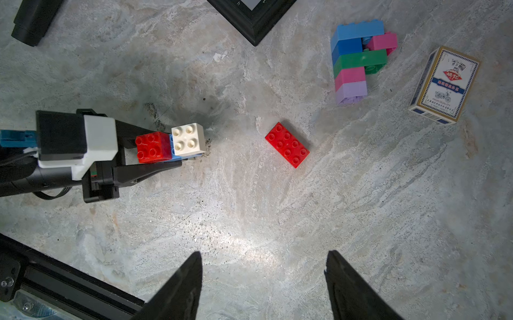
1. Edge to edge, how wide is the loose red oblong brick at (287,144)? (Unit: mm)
31 millimeters
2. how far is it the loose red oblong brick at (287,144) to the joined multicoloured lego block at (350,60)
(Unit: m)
0.139 meters
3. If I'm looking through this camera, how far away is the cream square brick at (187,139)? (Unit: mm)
230 millimeters
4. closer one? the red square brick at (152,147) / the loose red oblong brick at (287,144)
the red square brick
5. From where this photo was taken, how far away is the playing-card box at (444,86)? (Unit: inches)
9.9 inches
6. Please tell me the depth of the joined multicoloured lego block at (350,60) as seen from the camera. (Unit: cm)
25.1 centimeters
